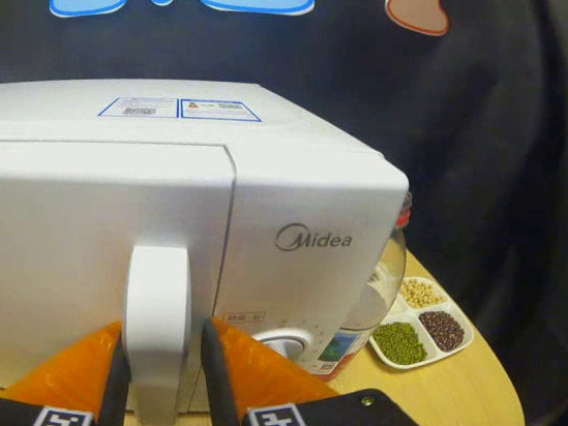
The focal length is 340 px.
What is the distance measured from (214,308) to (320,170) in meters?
0.075

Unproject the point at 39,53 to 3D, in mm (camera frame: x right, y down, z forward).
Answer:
(-312, -254, 321)

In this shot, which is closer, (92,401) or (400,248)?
(92,401)

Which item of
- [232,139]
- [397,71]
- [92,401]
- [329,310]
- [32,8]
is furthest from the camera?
[397,71]

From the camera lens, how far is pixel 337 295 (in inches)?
5.75

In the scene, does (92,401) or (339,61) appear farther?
(339,61)

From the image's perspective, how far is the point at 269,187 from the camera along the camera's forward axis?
10.7 centimetres

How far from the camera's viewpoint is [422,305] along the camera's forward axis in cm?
39.4

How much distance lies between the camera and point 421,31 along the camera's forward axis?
1.407 ft

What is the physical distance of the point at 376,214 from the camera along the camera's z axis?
0.125 meters

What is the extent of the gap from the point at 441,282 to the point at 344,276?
25.38 inches

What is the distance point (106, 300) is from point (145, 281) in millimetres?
34

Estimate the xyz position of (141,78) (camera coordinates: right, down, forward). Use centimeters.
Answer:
(-17.6, -20.5, 38.1)

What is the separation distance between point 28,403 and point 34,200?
7.4 cm

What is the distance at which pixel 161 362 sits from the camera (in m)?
0.104

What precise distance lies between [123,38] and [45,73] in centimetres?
12.7

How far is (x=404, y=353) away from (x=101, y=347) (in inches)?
12.69

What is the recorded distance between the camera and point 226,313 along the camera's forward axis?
0.135 meters

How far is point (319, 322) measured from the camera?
0.156 meters

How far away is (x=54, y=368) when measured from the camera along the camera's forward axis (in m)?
0.082

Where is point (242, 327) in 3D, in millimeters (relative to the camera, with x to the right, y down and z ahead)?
(-15, 58, 143)

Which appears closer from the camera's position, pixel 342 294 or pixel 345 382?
pixel 342 294

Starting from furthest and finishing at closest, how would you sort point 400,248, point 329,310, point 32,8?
point 32,8, point 400,248, point 329,310
